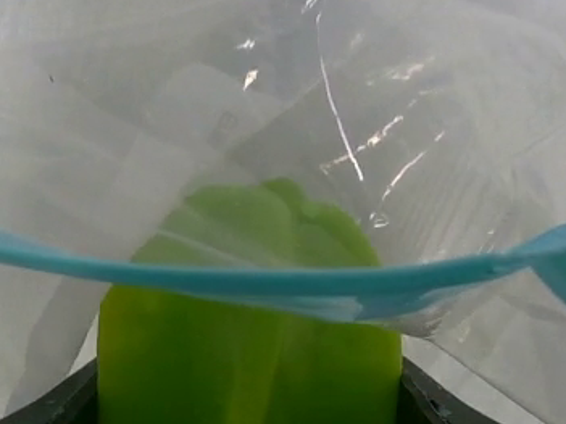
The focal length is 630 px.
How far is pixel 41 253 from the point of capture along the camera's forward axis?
0.554 feet

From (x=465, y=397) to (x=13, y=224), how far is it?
0.448 ft

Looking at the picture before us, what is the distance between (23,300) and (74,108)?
2.17 inches

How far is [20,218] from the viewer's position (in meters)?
0.168

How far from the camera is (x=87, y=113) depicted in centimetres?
16.5

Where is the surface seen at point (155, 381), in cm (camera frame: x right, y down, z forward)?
(-2.1, 2.8, 10.2)

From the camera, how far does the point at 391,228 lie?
168 mm

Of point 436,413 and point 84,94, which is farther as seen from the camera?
point 84,94

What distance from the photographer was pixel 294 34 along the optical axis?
0.163m

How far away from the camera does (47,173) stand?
0.167m

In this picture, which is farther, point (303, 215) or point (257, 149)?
point (257, 149)

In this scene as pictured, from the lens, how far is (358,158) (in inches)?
6.52

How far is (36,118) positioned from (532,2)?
5.11 inches

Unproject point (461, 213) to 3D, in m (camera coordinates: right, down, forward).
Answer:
(0.048, 0.001, 0.171)

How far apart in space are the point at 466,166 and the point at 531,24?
0.127 ft

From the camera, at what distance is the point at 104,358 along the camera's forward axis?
0.352 ft

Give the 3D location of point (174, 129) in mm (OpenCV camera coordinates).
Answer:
(-28, -21, 165)

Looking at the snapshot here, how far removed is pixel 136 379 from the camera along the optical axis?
10.4cm

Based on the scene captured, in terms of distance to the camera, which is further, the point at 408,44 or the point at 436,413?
the point at 408,44

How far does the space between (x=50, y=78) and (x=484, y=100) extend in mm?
111
